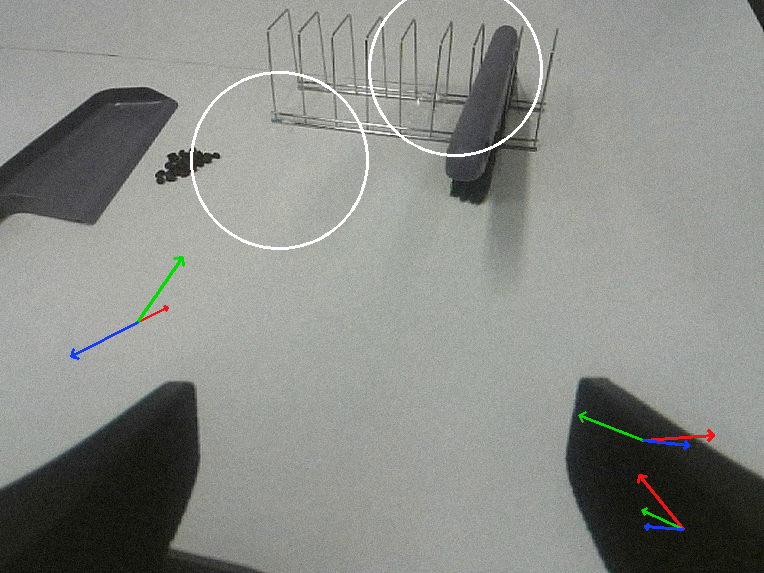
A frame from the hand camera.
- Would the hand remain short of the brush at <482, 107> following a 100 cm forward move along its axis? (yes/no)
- No.
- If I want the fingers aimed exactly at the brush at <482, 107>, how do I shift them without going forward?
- Right by 9.0 cm, then up by 2.0 cm.
